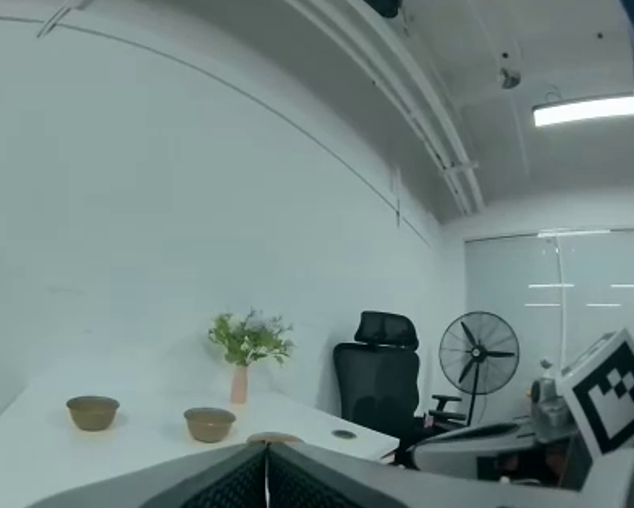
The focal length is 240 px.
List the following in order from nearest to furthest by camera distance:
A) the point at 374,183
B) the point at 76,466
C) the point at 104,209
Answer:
the point at 76,466
the point at 104,209
the point at 374,183

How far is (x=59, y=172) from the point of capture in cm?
52.4

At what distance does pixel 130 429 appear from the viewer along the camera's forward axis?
0.321 meters

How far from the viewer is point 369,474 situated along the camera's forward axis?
6.2 centimetres

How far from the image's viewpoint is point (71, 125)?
0.571m

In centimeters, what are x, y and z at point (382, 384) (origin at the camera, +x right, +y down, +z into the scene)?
(37.9, 67.5, 119.3)

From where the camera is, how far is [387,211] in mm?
2083

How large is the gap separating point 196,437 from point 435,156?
2769 millimetres

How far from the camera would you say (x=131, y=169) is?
2.333ft

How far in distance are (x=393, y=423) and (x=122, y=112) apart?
1856 millimetres

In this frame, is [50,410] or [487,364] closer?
[50,410]

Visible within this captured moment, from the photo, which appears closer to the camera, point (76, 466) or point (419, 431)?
point (76, 466)

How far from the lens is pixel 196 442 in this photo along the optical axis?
1.154 ft

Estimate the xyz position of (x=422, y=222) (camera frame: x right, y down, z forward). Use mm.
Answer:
(1165, -373, 2751)

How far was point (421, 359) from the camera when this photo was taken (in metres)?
2.290

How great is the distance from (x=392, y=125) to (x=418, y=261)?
1.484 metres

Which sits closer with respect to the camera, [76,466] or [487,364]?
[76,466]

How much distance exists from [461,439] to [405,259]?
2.132m

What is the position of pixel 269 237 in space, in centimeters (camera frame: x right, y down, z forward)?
(-21.1, -8.1, 110.4)

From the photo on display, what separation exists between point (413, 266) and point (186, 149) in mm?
2078

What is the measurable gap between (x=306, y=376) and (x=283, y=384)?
15.2 centimetres

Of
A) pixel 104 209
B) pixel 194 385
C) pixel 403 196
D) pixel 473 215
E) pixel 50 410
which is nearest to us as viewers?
pixel 50 410

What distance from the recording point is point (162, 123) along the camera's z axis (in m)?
0.830
